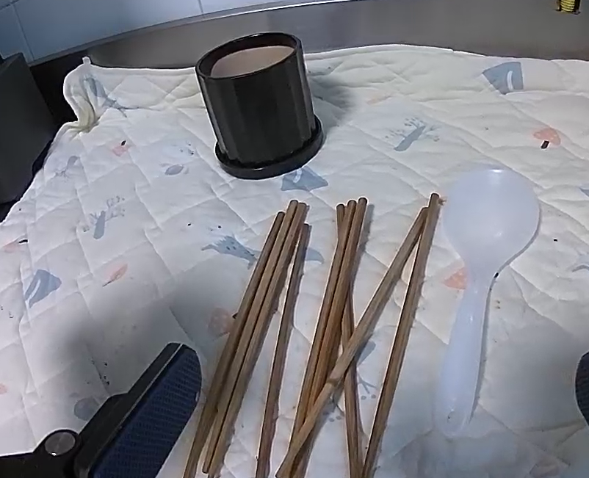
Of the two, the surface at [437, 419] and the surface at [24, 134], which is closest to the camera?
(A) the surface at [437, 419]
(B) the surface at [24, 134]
(A)
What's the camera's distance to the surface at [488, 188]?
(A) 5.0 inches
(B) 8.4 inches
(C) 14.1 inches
(C)
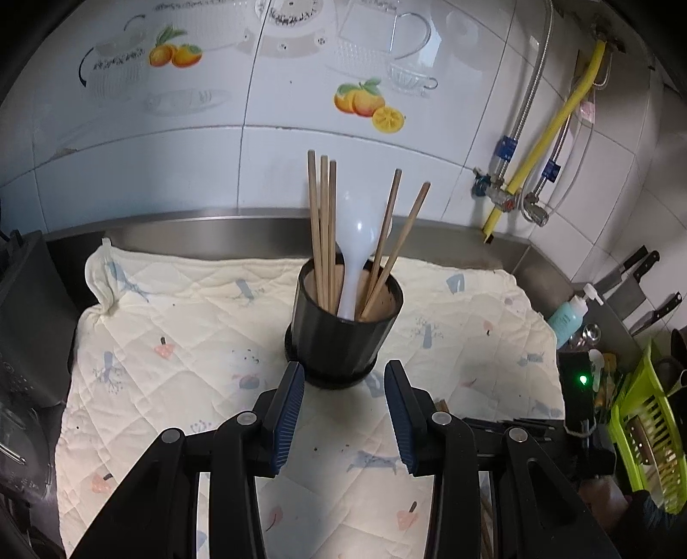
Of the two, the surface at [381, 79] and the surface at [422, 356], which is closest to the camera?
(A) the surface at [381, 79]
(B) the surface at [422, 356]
(A)
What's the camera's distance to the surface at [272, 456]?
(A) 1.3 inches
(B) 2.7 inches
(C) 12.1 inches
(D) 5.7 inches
(B)
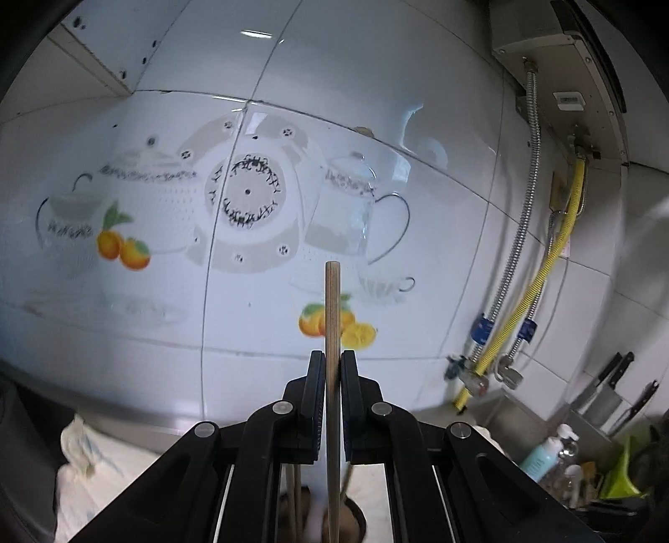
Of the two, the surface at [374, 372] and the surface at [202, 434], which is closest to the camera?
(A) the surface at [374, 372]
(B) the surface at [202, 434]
(B)
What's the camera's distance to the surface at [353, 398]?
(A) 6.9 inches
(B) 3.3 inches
(B)
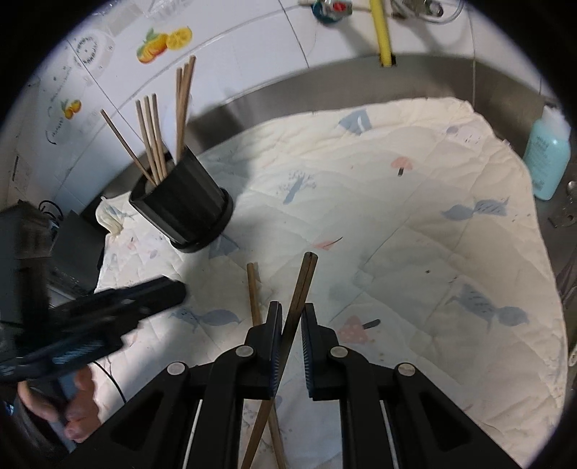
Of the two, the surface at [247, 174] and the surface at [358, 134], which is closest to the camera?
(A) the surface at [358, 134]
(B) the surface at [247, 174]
(A)
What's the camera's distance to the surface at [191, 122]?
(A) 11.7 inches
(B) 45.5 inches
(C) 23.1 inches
(A)
